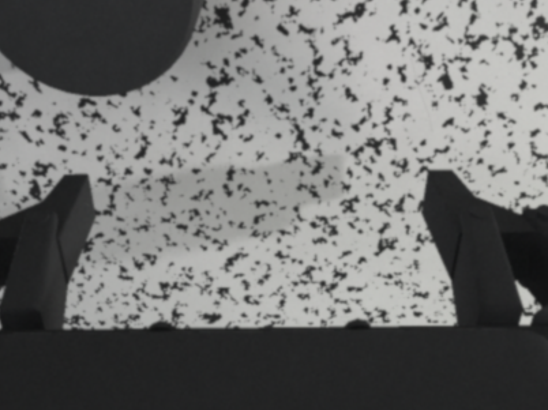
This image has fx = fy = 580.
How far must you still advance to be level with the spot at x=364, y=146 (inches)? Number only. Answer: 0.7
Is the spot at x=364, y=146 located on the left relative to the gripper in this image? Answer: Nope.
